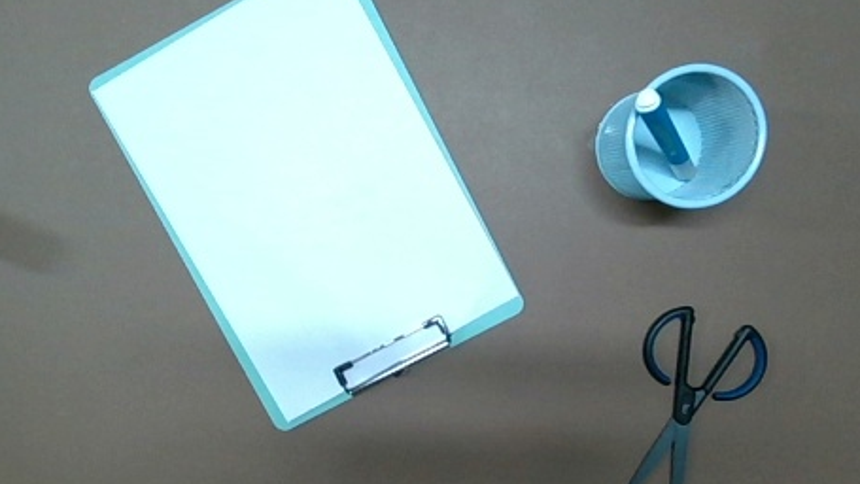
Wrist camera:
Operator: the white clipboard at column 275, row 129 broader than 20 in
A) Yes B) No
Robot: B) No
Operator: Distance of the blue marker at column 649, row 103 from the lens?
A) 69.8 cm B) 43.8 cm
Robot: B) 43.8 cm
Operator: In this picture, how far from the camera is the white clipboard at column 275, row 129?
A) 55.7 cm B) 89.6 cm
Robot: A) 55.7 cm
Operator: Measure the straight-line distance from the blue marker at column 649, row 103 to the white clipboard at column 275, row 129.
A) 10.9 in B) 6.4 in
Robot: A) 10.9 in
